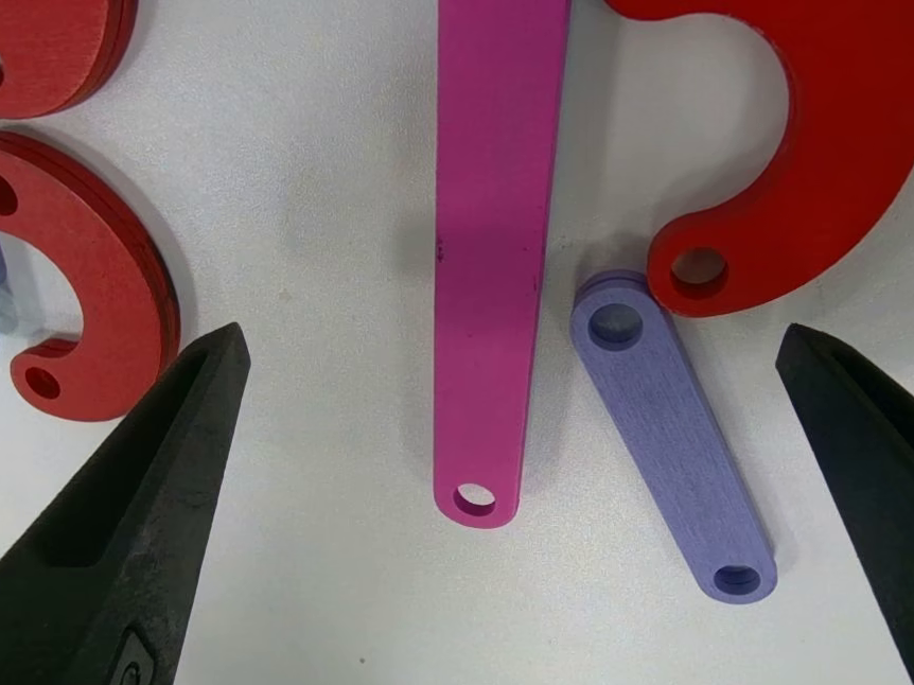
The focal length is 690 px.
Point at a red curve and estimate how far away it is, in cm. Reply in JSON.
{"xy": [814, 159], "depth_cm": 10.7}
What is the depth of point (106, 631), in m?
0.071
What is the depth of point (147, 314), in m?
0.154
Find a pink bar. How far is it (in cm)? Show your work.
Pixel: (490, 256)
Edge pixels: (436, 262), (544, 265)
Size in the image = √((544 − 436)² + (265 − 262)²) = 108 px
True size ≈ 2.0 cm
Depth = focal length × true size ÷ size in the image = 690 × 2.0 ÷ 108 = 12.8 cm
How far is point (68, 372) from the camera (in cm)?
17.0
